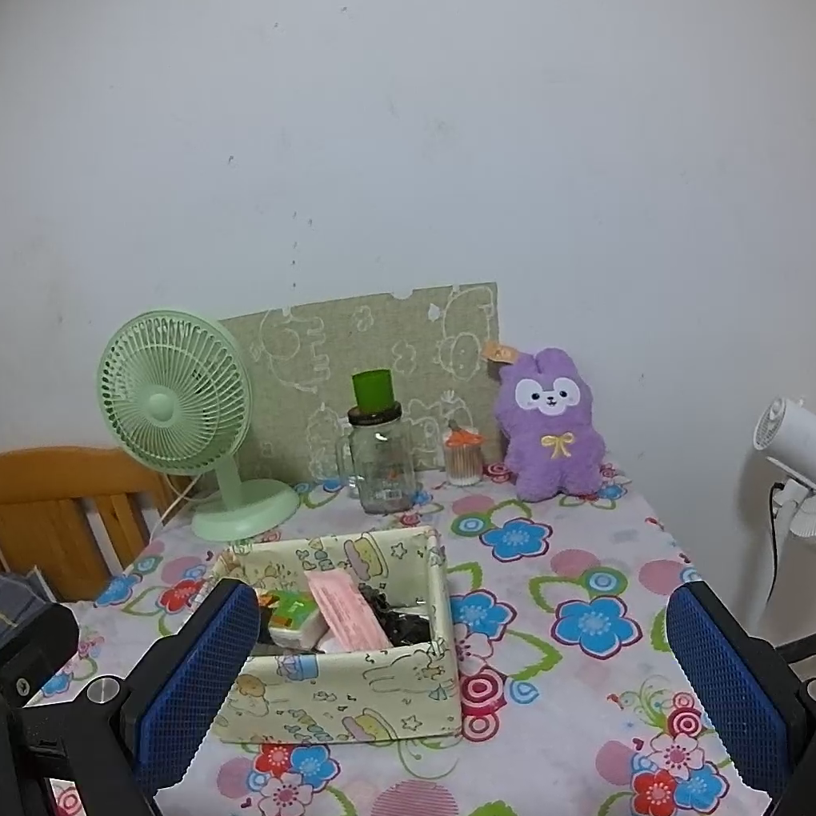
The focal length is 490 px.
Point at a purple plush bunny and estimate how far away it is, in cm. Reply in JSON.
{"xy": [556, 450], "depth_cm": 64.0}
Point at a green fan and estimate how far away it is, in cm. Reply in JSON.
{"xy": [174, 389], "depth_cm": 50.6}
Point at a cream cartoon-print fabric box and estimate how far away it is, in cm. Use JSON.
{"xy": [401, 692], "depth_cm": 28.9}
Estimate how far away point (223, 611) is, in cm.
9.3
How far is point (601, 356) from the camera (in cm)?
74.8
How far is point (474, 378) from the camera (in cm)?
75.4
